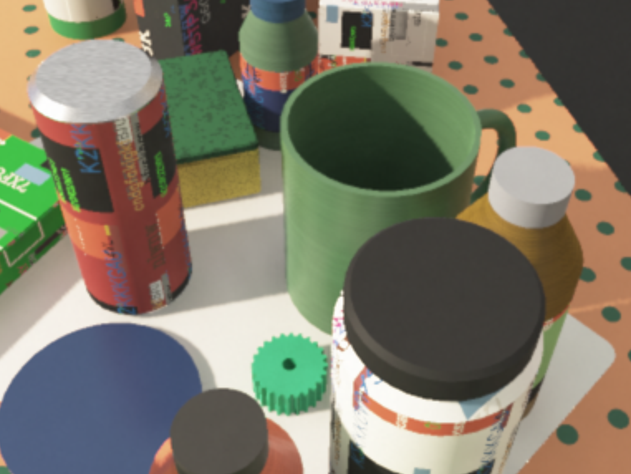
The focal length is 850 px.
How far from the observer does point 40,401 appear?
1.313ft

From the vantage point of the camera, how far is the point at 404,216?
35.3cm

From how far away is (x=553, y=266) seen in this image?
0.315m

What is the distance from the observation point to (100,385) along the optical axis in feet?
1.330

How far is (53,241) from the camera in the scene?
1.519 feet

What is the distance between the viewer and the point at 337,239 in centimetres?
37.0

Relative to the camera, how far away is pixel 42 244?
456 millimetres
